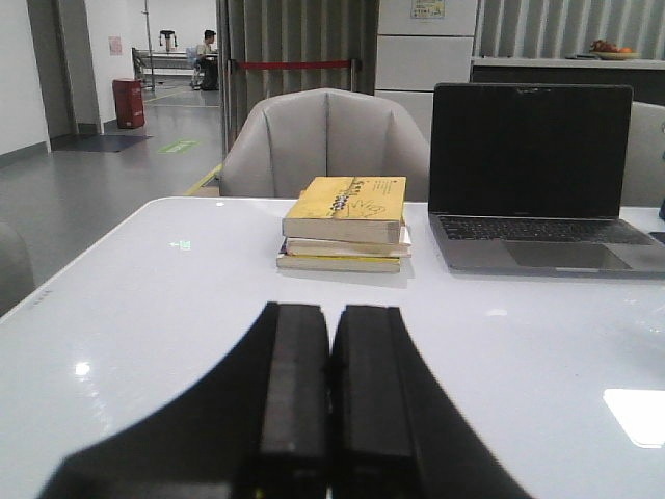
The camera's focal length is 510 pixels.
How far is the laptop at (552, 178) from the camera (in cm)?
78.8
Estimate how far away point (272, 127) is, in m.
1.139
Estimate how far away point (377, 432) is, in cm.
7.4
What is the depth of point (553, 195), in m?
0.808
